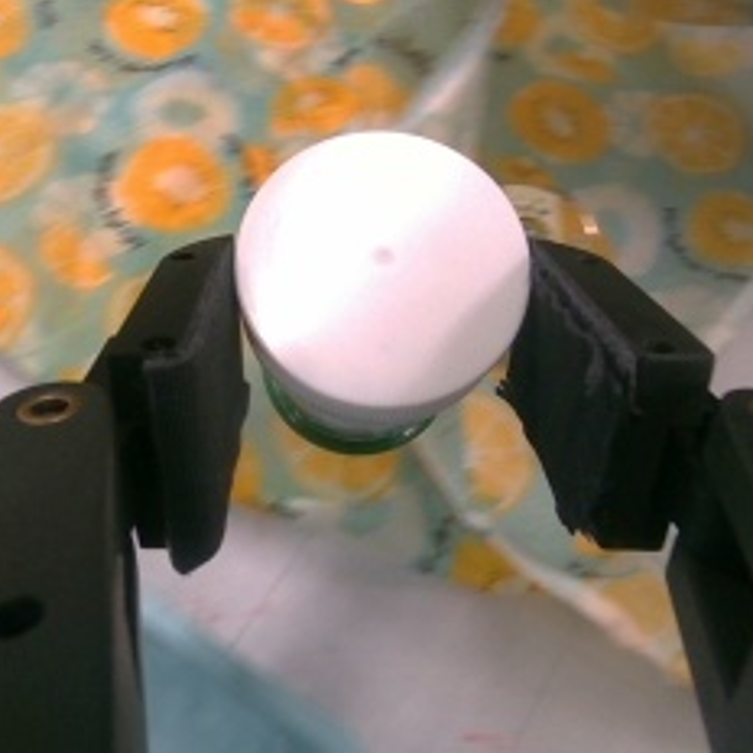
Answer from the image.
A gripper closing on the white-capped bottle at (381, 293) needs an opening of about 3.8 centimetres.
